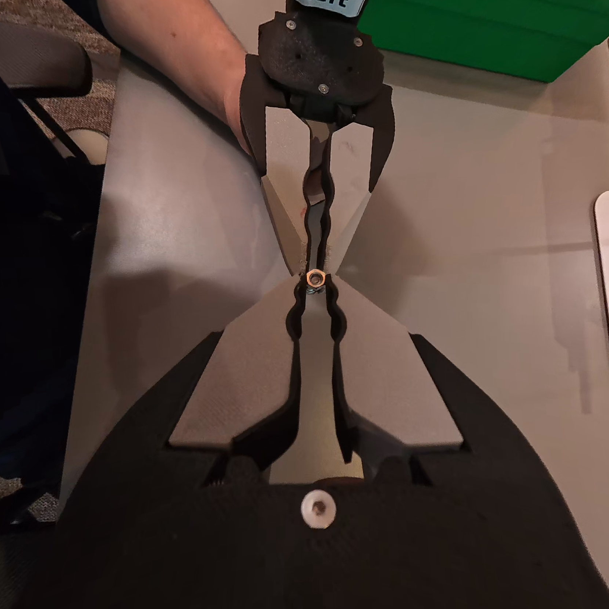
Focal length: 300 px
[INFO] Euclidean distance the surface at column 385, row 12 to the surface at column 126, row 296 (centimetres): 36.7
[INFO] Euclidean distance the surface at column 240, row 403 to the surface at column 450, row 510 (centimetres): 4.8
[INFO] Euclidean distance the surface at column 408, row 255 to the surface at column 168, row 152 (centimetres): 25.0
[INFO] the surface at column 240, row 403 camera distance (centimetres): 7.3
[INFO] depth to the surface at column 408, row 255 (centimetres): 29.2
[INFO] the surface at column 126, row 296 observed depth (centimetres): 25.8
[INFO] the surface at column 450, row 510 or the surface at column 376, row 297 farther away: surface at column 376, row 297
